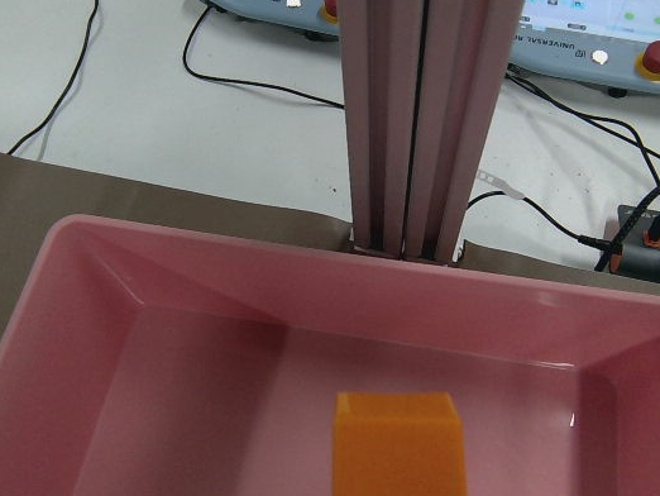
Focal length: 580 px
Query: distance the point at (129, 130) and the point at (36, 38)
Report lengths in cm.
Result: 18.4
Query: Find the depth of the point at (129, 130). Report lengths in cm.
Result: 59.1
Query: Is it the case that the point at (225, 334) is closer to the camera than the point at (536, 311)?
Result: no
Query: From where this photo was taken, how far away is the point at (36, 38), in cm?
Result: 65.9
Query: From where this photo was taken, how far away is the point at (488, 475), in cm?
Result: 32.5
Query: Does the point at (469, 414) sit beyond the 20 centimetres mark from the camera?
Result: yes
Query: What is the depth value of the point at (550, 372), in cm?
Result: 34.7
